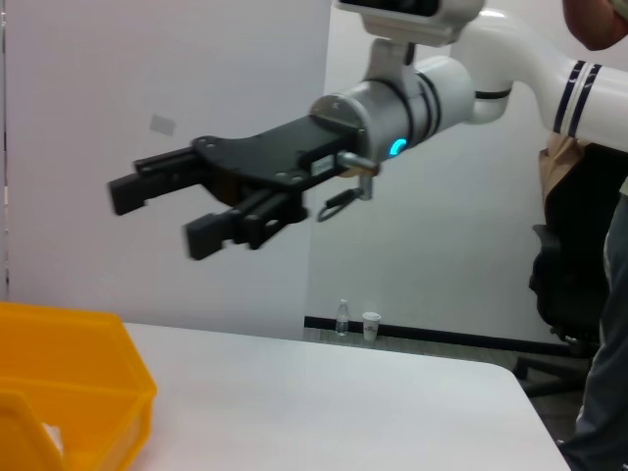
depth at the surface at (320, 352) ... 74 cm
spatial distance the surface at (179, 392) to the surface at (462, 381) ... 32 cm
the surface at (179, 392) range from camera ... 61 cm
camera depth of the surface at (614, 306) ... 153 cm
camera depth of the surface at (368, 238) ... 276 cm
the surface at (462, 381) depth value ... 69 cm
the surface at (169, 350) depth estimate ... 71 cm
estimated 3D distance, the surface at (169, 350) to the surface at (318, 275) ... 214 cm
